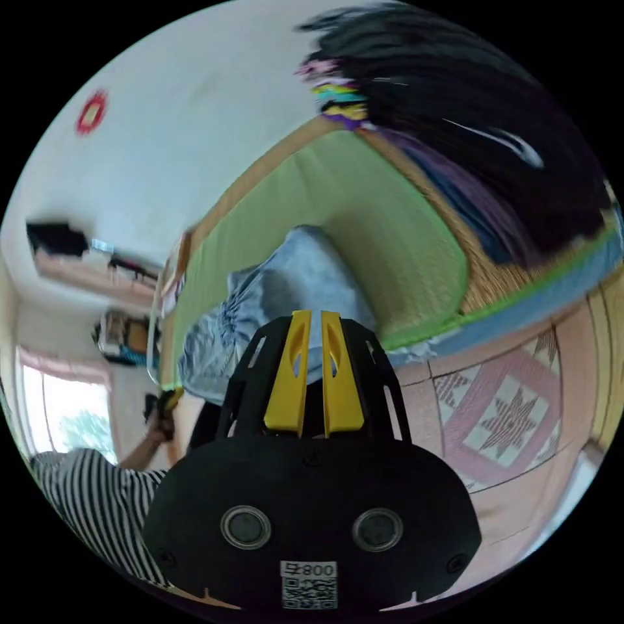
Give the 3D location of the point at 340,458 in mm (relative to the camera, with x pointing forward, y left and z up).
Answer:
(44, -7, -41)

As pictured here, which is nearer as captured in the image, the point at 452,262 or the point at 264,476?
the point at 264,476

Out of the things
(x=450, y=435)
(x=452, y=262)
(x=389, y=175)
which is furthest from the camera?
(x=450, y=435)

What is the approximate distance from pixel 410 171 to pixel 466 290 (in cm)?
27.8

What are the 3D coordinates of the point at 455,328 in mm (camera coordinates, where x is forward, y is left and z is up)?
(220, -206, -15)

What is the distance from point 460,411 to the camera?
0.713 metres

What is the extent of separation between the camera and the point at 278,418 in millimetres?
61

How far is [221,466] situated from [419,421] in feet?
3.686

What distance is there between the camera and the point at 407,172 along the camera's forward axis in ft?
0.926

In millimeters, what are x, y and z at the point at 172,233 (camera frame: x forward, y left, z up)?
(1029, 1056, 630)

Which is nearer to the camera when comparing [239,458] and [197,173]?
[239,458]

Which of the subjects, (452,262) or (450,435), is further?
(450,435)

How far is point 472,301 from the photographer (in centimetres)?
20.2

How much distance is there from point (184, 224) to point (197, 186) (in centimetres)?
33.6

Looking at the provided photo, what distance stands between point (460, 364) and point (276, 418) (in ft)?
3.485

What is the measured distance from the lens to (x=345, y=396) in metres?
0.069

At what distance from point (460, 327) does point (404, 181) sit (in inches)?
11.76

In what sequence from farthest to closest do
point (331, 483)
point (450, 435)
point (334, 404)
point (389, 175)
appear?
point (450, 435) → point (389, 175) → point (334, 404) → point (331, 483)

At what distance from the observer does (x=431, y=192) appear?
9.86 inches

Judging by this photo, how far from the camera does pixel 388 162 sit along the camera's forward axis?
1.012ft

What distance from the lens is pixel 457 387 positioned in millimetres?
749

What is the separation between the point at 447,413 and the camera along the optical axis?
0.750 m

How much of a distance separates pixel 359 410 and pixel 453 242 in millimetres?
297
